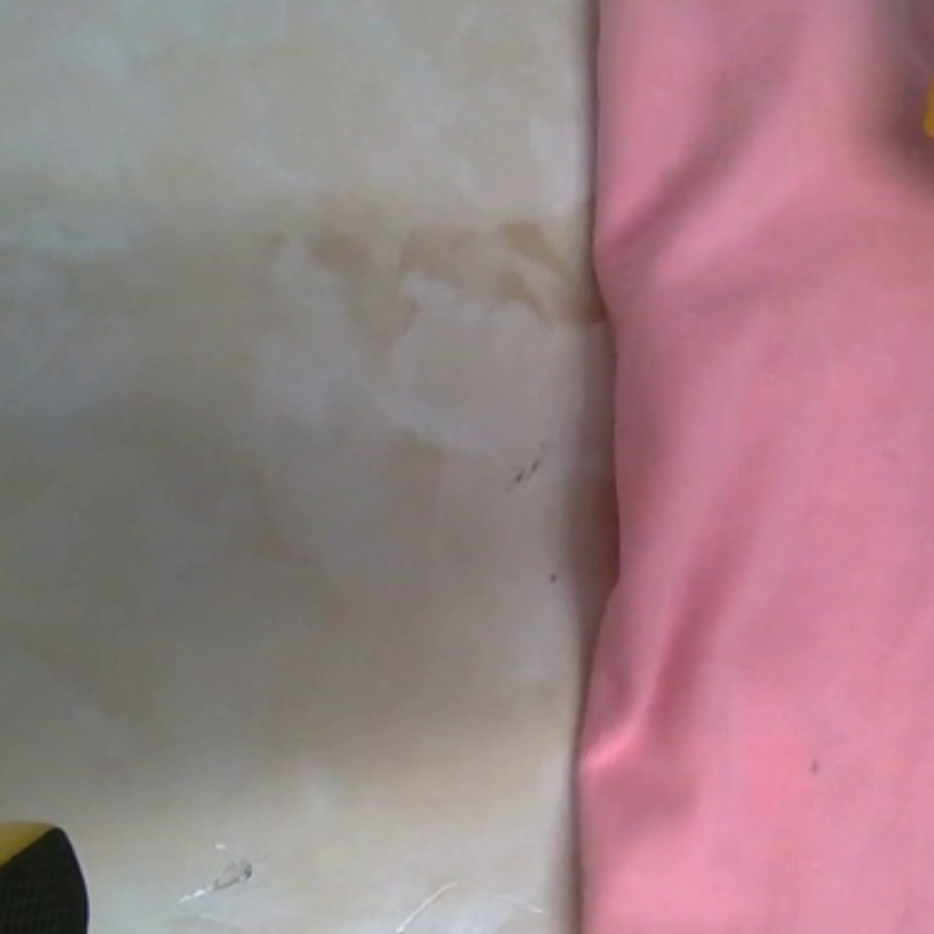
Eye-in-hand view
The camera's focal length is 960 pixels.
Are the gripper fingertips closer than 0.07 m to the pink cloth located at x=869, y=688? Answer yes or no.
no
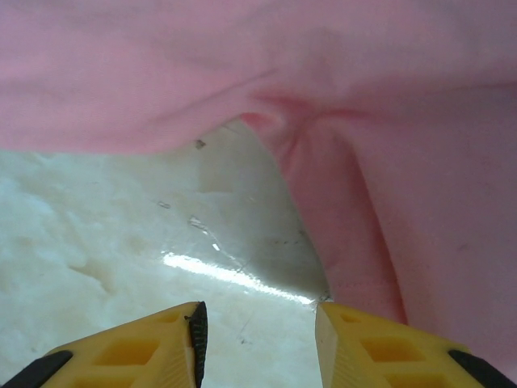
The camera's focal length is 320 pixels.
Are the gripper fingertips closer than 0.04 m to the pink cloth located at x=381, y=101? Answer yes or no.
no
